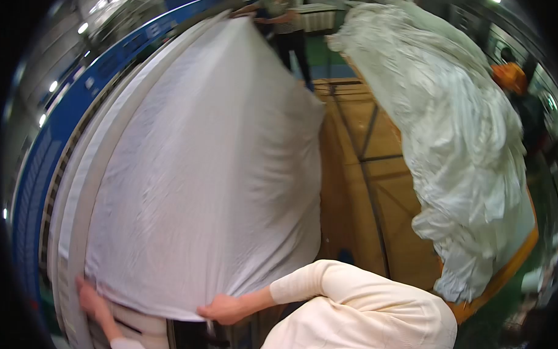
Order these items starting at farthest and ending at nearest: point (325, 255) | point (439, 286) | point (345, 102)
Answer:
point (345, 102)
point (325, 255)
point (439, 286)

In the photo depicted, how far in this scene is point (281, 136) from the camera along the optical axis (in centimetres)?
134.3

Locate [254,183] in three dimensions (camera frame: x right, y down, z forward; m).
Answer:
(-0.126, 0.044, 0.937)

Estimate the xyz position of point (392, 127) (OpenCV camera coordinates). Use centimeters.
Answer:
(59.4, -25.5, 83.2)

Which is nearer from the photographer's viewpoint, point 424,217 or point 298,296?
point 298,296

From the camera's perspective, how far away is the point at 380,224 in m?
1.349

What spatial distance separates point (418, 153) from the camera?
2.039ft

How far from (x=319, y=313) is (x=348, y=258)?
1.130 metres

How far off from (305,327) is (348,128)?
1908 mm

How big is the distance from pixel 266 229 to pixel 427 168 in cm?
77.4

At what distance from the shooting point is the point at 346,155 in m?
1.630

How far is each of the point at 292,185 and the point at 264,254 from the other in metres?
0.661

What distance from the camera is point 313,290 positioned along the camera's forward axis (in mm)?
311

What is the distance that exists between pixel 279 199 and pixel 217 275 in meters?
0.695

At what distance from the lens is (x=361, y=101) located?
8.012 feet

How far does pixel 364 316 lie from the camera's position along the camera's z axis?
0.507 feet

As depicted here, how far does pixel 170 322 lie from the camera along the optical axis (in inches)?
12.47

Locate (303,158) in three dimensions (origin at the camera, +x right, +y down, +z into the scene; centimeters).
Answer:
(20.5, -13.6, 154.7)

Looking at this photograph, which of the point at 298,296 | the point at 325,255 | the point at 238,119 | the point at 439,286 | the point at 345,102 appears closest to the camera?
the point at 298,296

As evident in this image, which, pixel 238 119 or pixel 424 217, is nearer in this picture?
pixel 424 217

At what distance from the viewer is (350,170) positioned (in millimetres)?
1517

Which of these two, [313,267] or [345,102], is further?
[345,102]

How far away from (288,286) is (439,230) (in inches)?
23.16
